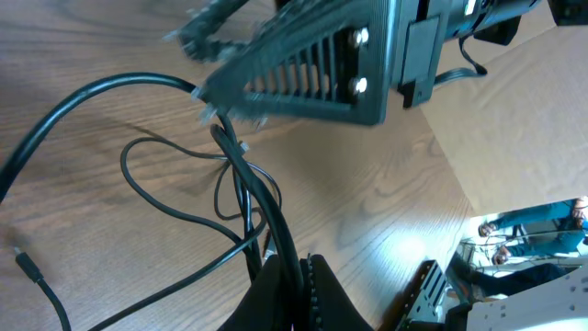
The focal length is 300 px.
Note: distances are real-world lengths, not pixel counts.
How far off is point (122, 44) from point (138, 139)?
0.436ft

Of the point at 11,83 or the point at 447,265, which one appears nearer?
the point at 11,83

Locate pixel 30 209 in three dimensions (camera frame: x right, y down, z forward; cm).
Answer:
(-25.1, 4.1, 27.9)

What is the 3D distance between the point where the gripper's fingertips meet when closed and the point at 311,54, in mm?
81

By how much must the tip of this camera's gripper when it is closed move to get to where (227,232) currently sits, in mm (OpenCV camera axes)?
(-89, 53, 297)

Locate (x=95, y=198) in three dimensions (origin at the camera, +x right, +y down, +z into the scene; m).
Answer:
(-0.214, 0.034, 0.314)

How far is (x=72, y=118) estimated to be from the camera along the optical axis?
324 mm

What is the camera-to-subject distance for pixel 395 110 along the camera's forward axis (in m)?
0.805

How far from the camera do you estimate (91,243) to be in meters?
0.300

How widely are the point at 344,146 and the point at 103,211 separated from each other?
43.3 cm

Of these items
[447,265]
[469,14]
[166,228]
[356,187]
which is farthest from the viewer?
[447,265]

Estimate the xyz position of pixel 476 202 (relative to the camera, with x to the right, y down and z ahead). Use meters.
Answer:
(0.559, 0.114, 0.919)

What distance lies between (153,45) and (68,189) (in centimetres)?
22.5

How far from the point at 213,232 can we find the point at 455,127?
783mm

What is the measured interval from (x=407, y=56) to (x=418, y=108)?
2.807 feet

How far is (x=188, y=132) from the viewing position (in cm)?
40.7

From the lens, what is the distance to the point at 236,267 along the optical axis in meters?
0.388

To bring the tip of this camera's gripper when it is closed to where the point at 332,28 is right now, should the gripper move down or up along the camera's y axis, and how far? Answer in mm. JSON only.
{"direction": "up", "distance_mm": 83}

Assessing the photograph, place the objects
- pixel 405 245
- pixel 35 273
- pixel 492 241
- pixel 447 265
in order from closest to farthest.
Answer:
pixel 35 273 → pixel 405 245 → pixel 447 265 → pixel 492 241

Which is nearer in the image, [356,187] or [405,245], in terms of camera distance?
[356,187]

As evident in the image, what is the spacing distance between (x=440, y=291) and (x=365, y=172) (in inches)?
11.77

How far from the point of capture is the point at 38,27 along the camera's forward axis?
1.087 feet

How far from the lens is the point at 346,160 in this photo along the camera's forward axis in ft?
1.982

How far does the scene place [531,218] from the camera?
2.381 meters

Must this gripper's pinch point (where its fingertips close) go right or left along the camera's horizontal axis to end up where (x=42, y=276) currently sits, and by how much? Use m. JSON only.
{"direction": "left", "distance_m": 0.231}

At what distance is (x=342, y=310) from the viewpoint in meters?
0.062
